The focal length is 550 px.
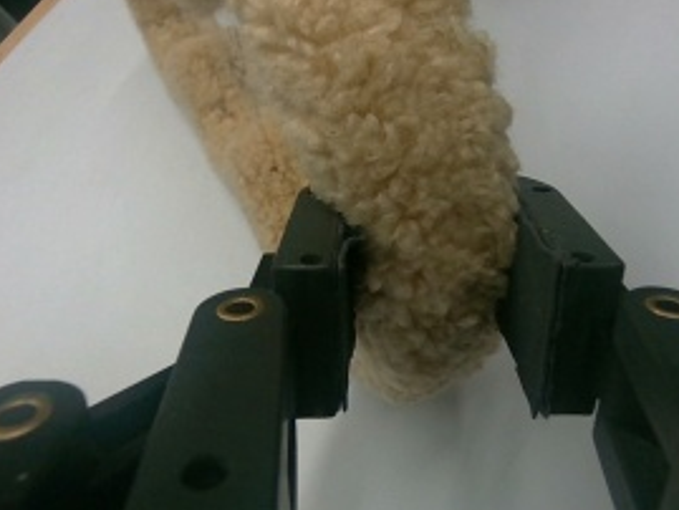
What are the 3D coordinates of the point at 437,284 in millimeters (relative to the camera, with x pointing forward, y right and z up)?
(98, 18, -5)

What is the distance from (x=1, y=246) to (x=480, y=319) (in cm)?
28.0

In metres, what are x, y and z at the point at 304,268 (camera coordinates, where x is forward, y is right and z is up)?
(0.084, -0.005, -0.002)

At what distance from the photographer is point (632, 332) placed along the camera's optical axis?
73 mm

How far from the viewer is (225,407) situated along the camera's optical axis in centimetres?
6.3

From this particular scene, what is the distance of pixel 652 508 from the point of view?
7.0 cm

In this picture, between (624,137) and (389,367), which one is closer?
(389,367)

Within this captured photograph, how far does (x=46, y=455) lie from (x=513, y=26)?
0.741ft

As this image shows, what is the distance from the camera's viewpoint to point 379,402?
0.160 m

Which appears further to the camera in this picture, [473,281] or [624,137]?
[624,137]

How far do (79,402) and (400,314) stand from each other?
0.177 feet

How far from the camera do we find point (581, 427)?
0.132 meters

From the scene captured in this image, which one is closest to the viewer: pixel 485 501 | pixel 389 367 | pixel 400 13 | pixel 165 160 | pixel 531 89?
pixel 400 13

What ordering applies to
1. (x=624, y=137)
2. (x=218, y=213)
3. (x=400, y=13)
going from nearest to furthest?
(x=400, y=13)
(x=624, y=137)
(x=218, y=213)

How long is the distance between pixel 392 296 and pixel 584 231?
3.5cm

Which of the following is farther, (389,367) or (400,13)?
(389,367)

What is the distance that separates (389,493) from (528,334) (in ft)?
0.245

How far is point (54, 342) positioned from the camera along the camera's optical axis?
9.37 inches

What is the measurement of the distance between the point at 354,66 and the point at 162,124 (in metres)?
0.234

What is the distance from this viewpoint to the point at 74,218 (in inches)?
11.20

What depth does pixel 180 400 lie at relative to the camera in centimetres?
6.4

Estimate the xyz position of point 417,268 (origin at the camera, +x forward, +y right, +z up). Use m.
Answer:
(0.097, 0.014, -0.002)

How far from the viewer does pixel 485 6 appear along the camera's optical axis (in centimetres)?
23.8
